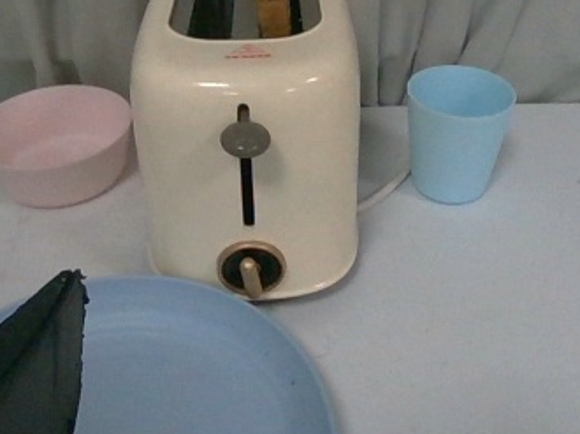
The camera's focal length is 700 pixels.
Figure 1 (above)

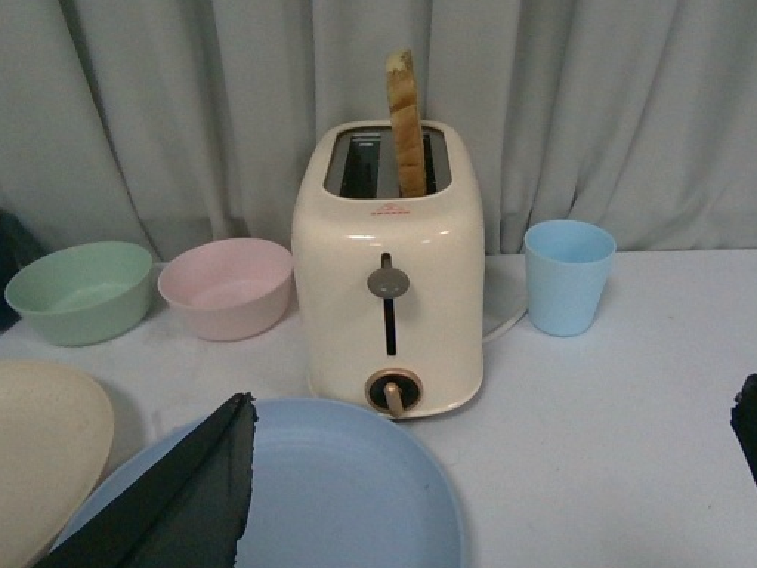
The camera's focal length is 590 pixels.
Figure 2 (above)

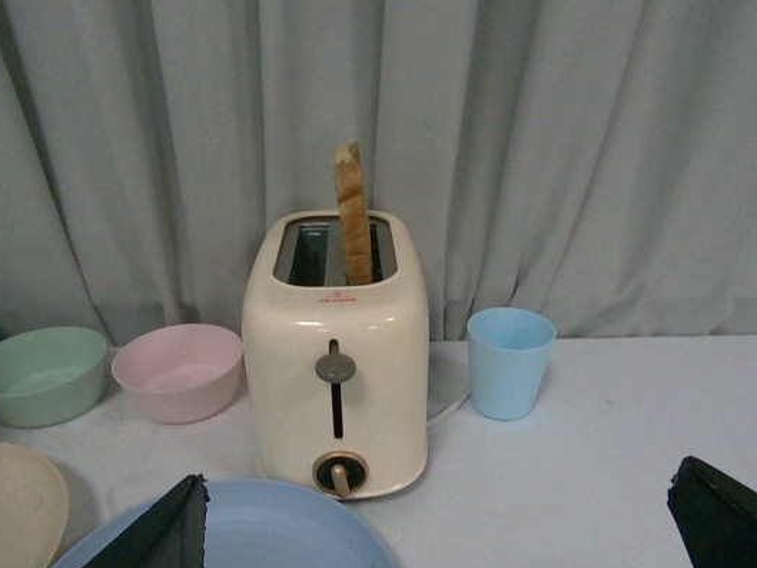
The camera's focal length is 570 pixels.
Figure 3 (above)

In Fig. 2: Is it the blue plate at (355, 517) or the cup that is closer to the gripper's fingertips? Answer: The blue plate.
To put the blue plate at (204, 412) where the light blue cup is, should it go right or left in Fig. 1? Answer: Right.
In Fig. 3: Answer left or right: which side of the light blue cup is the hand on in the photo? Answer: Left.
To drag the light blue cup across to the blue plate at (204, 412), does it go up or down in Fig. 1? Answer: Down.
